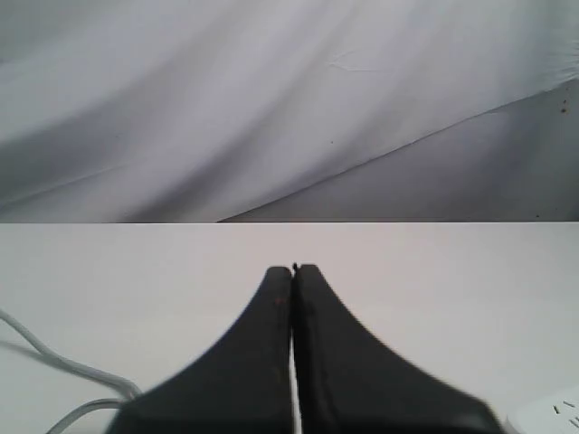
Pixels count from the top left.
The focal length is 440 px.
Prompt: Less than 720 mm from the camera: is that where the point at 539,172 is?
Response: Nope.

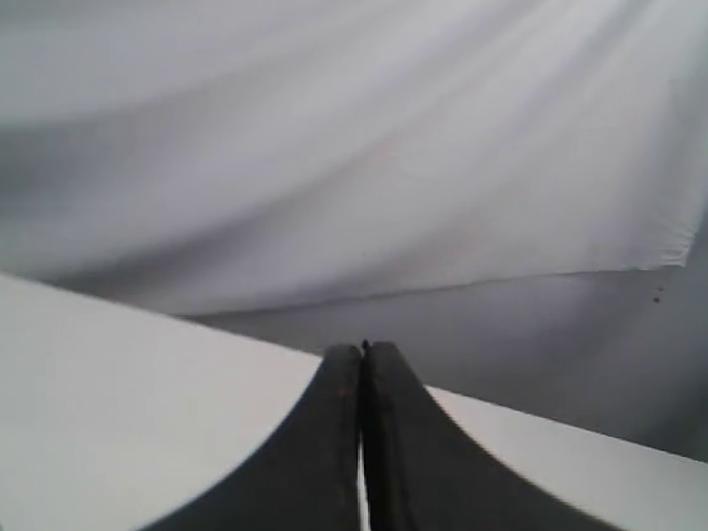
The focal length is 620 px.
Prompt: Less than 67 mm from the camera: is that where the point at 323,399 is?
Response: Nope.

